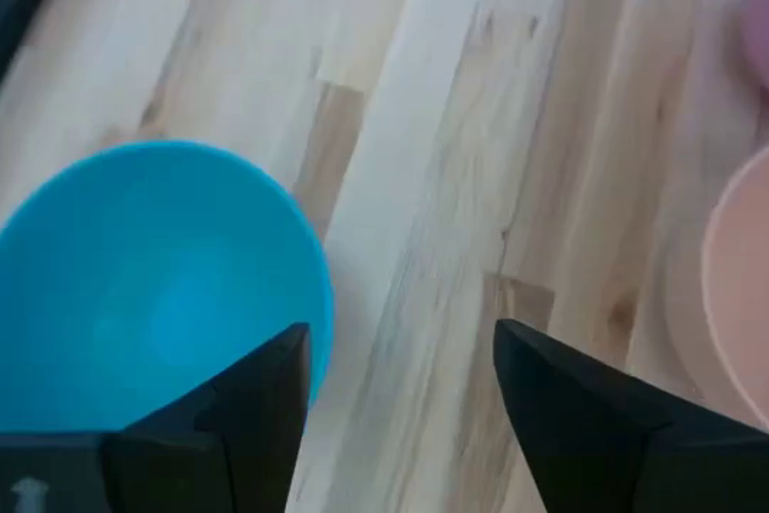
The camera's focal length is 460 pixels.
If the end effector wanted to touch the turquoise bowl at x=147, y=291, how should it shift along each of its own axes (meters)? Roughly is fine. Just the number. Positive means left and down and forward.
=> [0.12, 0.04, 0.13]
